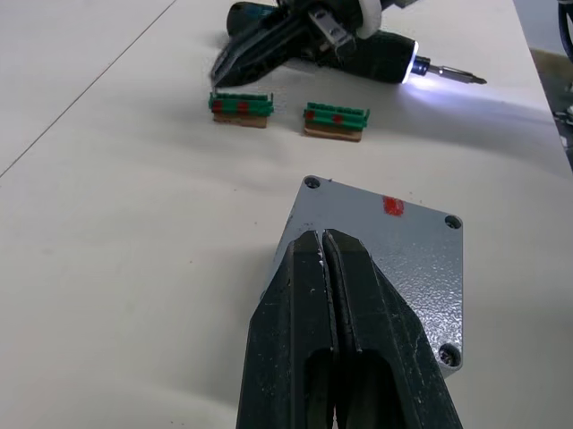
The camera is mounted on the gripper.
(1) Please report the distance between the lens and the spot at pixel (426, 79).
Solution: Its depth is about 32.0 centimetres.
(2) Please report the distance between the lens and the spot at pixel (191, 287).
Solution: Its depth is about 17.6 centimetres.
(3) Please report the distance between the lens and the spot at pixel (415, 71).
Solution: Its depth is about 31.1 centimetres.
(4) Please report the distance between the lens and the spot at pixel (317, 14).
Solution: Its depth is about 22.2 centimetres.
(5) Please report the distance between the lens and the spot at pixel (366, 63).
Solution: Its depth is about 28.6 centimetres.
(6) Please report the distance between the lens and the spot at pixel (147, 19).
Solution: Its depth is about 34.3 centimetres.
